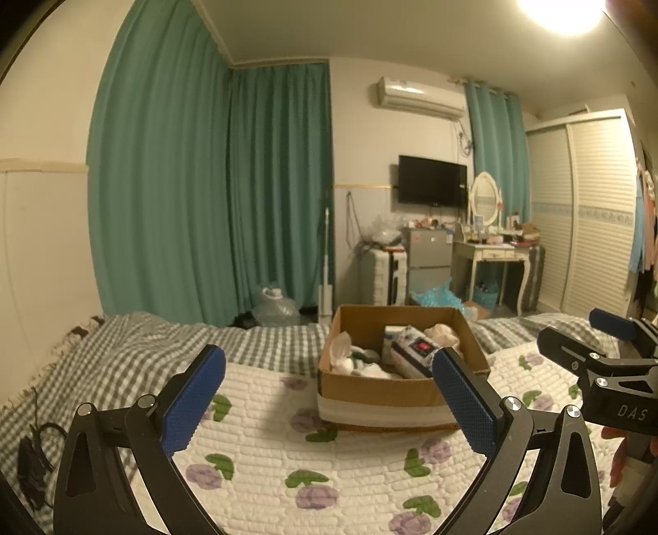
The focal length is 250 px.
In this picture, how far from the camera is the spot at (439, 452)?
About 252 millimetres
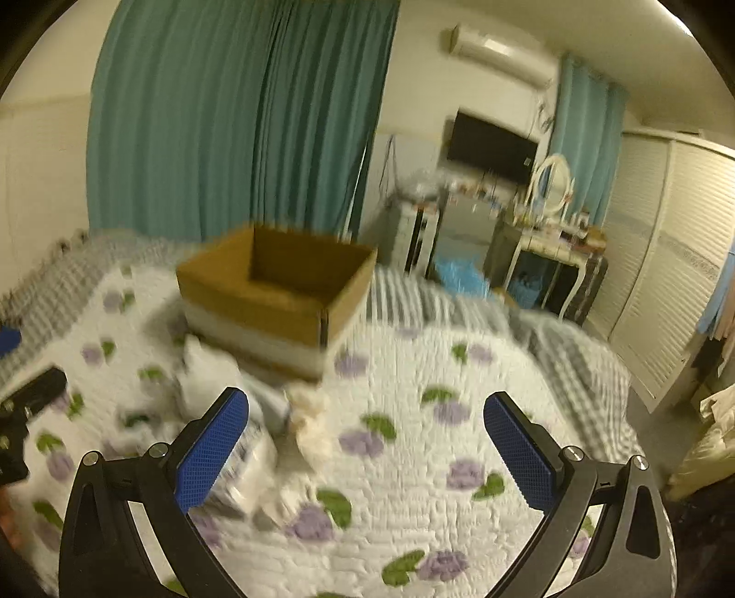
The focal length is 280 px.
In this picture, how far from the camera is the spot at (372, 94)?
About 1677 millimetres
